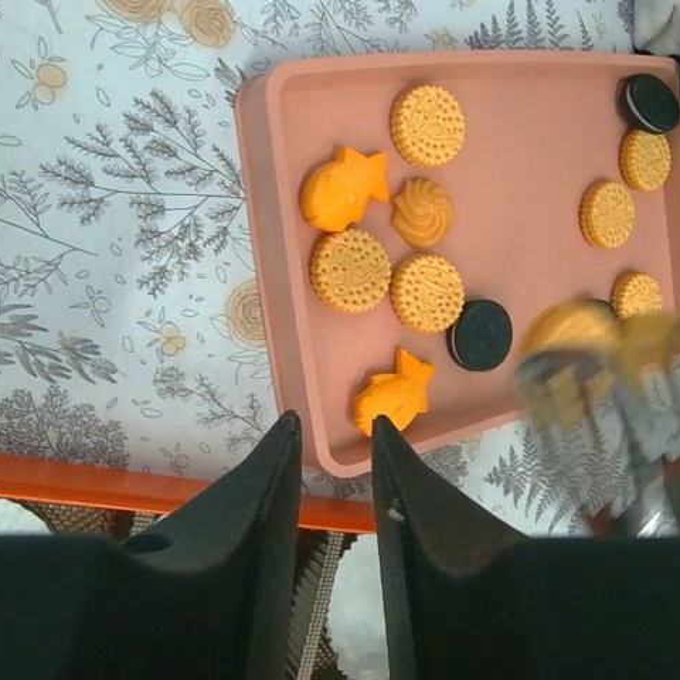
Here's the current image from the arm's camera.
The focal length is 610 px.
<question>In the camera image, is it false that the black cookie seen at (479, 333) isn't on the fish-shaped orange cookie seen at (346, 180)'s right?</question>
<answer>yes</answer>
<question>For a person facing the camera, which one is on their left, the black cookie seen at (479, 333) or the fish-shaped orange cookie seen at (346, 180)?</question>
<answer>the black cookie</answer>
